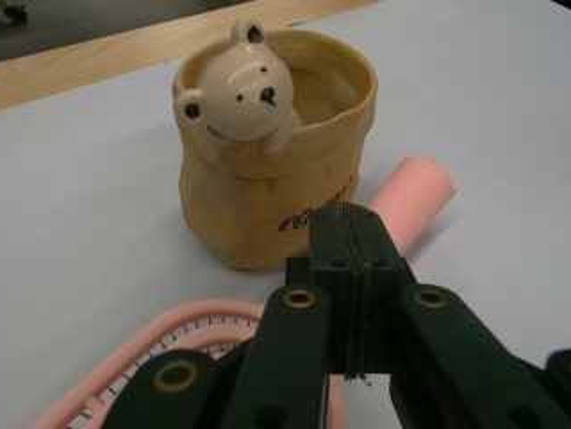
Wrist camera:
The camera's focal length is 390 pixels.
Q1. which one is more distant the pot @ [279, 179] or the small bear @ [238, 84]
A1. The farther one is the pot.

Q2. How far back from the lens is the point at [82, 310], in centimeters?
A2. Its depth is about 16.6 centimeters.

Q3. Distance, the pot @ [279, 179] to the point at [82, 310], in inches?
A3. roughly 4.0 inches

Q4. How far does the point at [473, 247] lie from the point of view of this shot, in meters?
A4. It's roughly 0.196 meters from the lens.

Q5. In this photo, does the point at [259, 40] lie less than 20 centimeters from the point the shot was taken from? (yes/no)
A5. yes

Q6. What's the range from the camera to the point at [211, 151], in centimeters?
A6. Roughly 13.2 centimeters.

